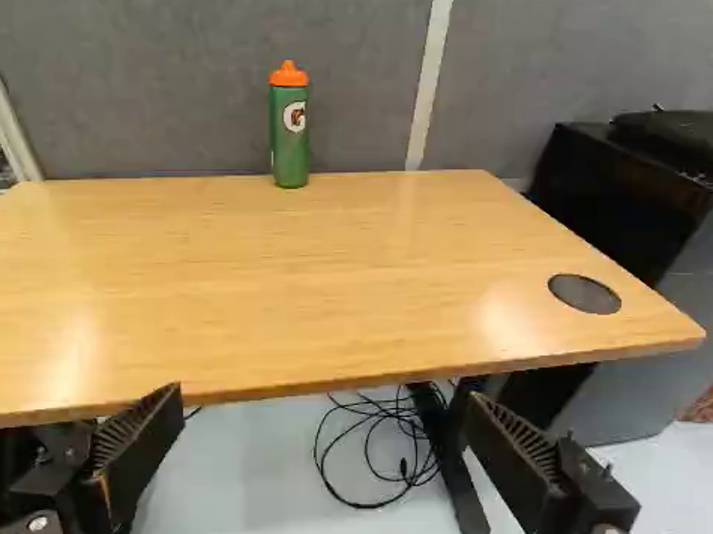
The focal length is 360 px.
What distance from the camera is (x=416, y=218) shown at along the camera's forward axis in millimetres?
705

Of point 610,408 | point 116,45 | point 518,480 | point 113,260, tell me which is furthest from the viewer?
point 610,408

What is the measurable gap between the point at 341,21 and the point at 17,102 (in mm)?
646

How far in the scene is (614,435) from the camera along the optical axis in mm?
1007

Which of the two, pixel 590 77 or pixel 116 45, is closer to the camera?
pixel 116 45

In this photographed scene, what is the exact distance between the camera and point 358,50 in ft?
2.599

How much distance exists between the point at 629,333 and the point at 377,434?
27.44 inches

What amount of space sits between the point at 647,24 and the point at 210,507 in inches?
58.46

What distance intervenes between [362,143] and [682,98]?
829mm

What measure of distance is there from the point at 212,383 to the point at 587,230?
0.868 meters

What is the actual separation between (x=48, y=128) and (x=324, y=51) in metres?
0.580

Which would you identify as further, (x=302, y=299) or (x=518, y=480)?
(x=302, y=299)

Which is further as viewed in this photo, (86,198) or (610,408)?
(610,408)

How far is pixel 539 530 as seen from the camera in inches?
4.47

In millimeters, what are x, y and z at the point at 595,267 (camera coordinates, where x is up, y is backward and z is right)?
(-5, -599, 370)

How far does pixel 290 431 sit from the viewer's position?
3.146ft

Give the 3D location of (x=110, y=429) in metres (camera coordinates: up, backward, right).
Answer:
(-0.062, -0.122, -0.094)

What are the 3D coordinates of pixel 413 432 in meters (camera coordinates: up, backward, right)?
(-0.475, -0.989, 0.163)

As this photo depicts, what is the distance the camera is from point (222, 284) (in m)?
0.496

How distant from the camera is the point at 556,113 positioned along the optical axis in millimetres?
968

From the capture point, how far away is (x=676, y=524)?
2.870 feet

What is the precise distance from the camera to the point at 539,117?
0.964 meters

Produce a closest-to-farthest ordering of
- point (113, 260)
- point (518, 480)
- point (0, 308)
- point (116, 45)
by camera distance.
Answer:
point (518, 480) < point (0, 308) < point (113, 260) < point (116, 45)
